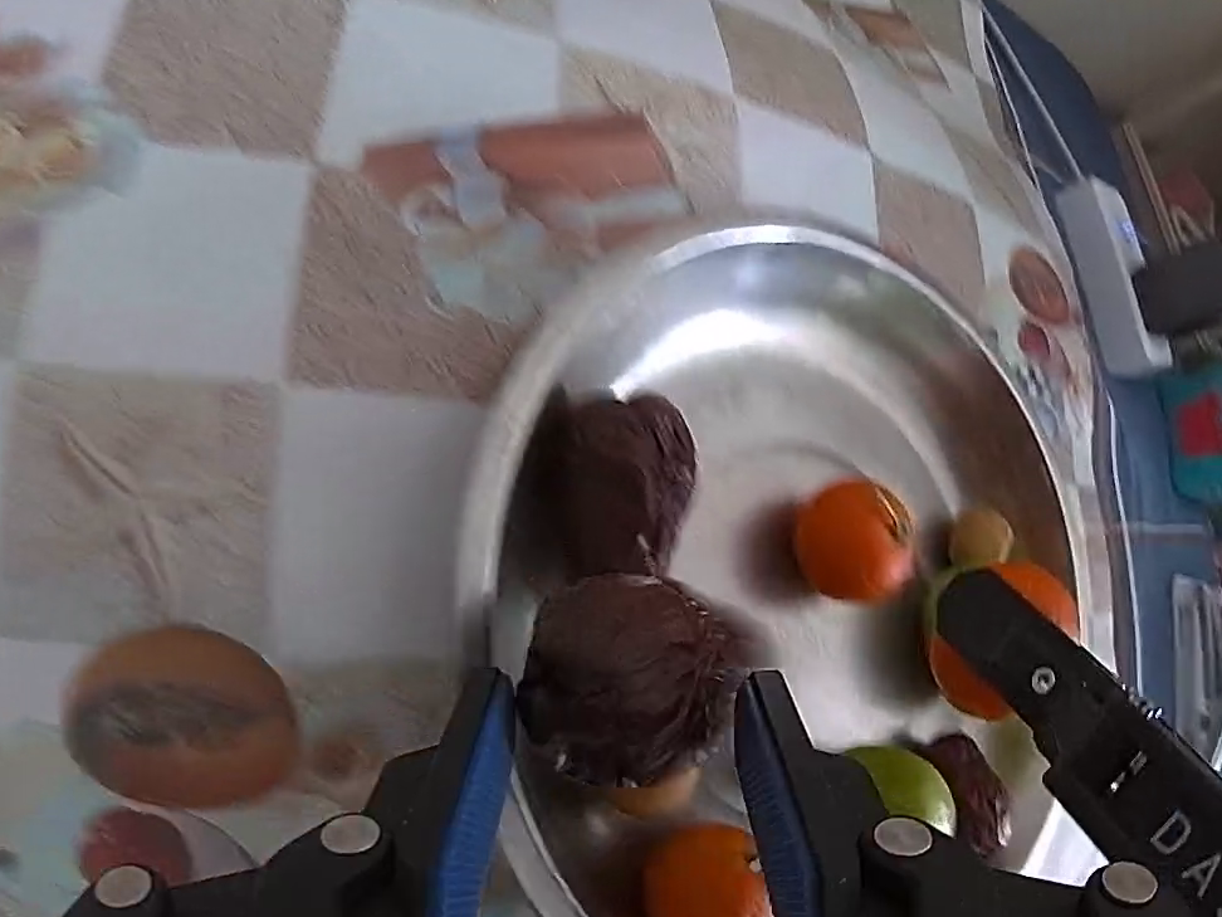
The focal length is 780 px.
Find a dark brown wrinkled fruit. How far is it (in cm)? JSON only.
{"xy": [635, 669], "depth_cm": 12.8}
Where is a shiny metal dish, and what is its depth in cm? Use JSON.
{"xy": [809, 364], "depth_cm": 23.9}
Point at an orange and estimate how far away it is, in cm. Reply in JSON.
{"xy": [704, 886], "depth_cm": 15.8}
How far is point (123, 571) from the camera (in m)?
0.139
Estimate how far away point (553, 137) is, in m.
0.207
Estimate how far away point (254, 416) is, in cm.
16.0
